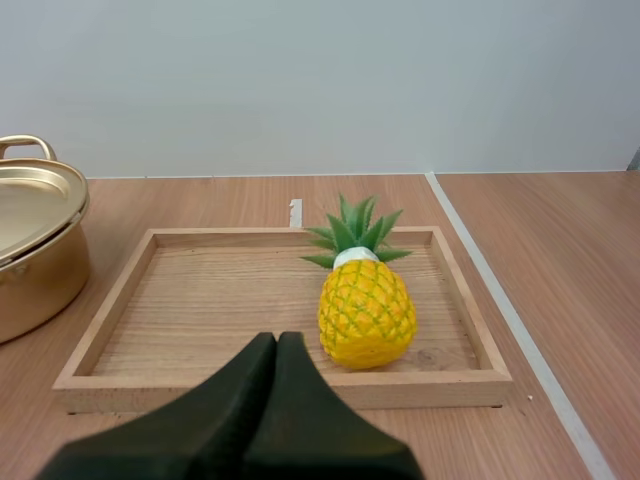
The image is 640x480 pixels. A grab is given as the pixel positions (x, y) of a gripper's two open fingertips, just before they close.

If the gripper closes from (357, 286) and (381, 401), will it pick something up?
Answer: No

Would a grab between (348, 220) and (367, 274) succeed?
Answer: No

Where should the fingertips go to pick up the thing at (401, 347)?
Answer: [[300, 298], [422, 304]]

